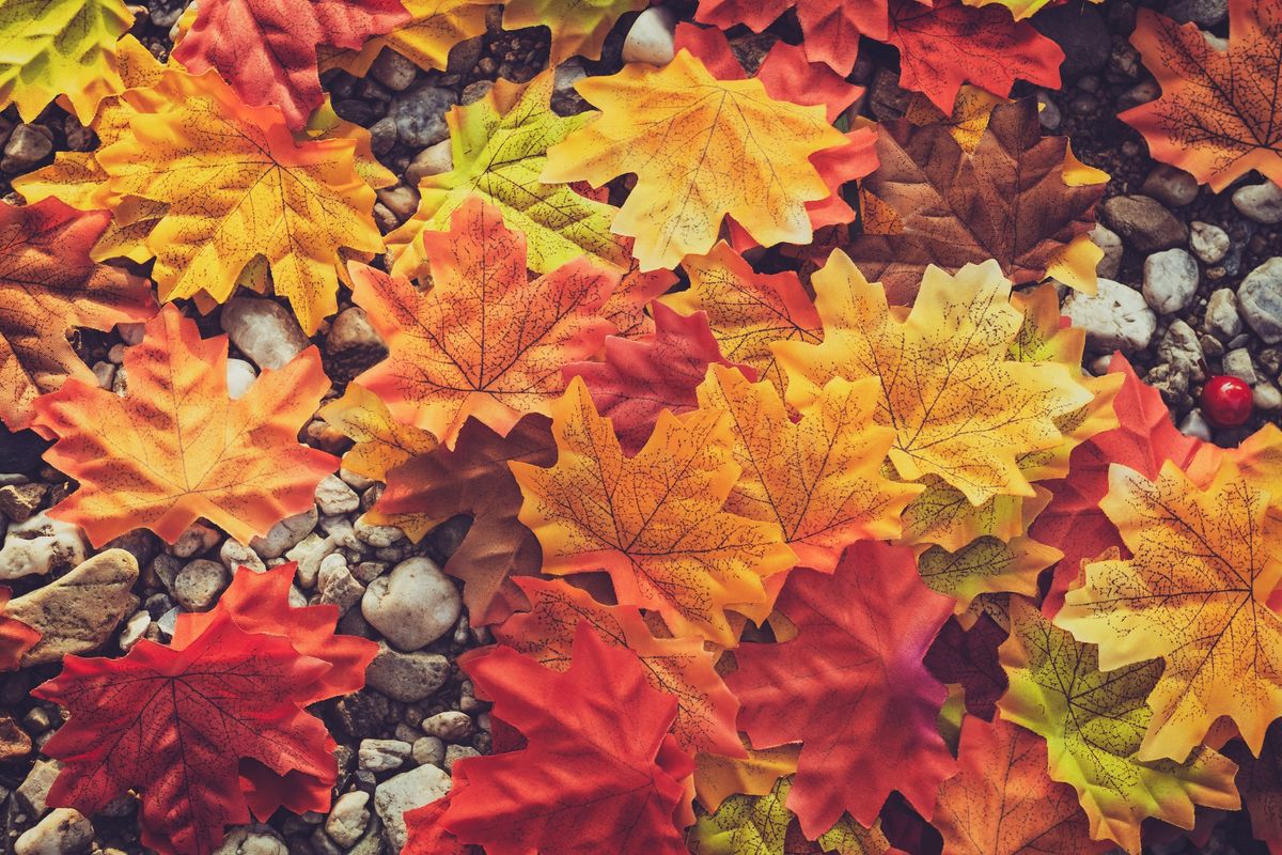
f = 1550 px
How wide does the hand have to open to take the red maple leaf at <851, 687>? Use centimetres. Digits only.
7.3
how wide would u say the green-yellow maple leaf at <511, 184> is
Use centimetres. Digits only.
6.8
Find the distance between the maple leaf at <938, 374> and the camera. Use centimetres. Digits only.
39.9
What does the orange maple leaf at <186, 439> measure across? Use centimetres. Digits only.
7.6
Looking at the gray stone at <1111, 316>, how wide is it? Use centimetres. Digits only.
2.0
